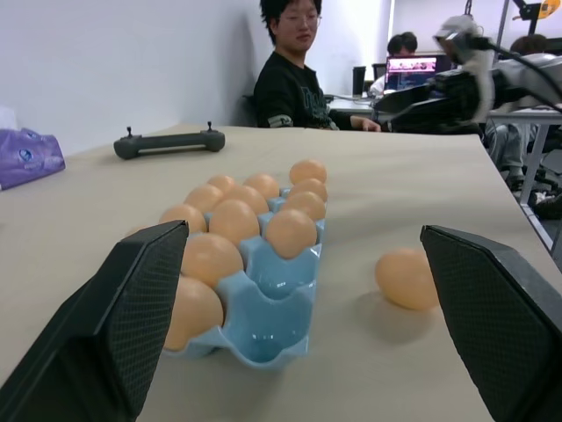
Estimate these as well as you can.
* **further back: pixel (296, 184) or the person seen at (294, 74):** the person seen at (294, 74)
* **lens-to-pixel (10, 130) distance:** 20.0 in
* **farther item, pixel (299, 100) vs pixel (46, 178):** pixel (299, 100)
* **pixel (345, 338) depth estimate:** 8.2 in
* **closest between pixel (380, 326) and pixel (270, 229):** pixel (380, 326)
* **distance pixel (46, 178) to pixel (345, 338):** 21.2 in
